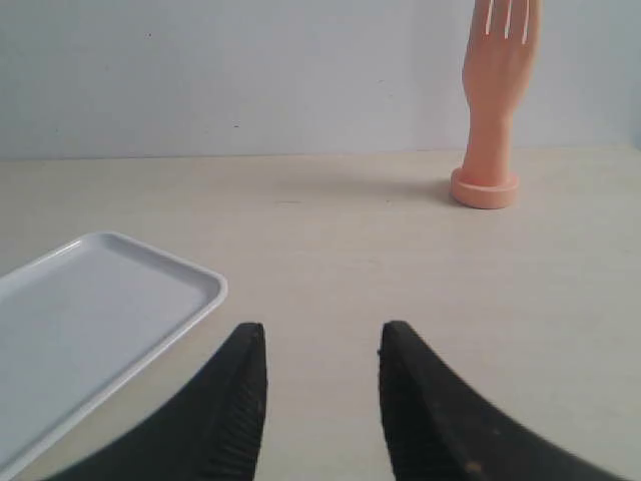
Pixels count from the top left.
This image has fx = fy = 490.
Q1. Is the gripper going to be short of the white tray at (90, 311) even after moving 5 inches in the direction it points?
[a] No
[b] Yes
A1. [b] Yes

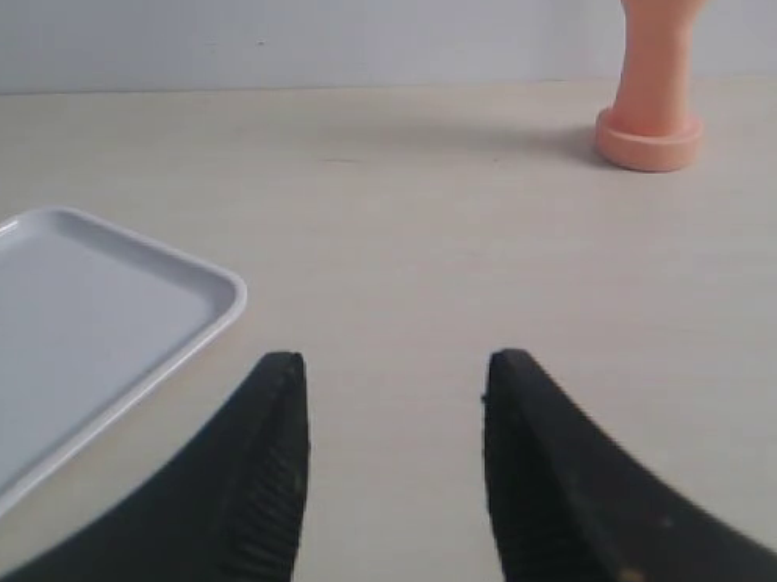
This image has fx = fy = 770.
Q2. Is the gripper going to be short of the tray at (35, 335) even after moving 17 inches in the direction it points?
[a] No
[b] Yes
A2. [a] No

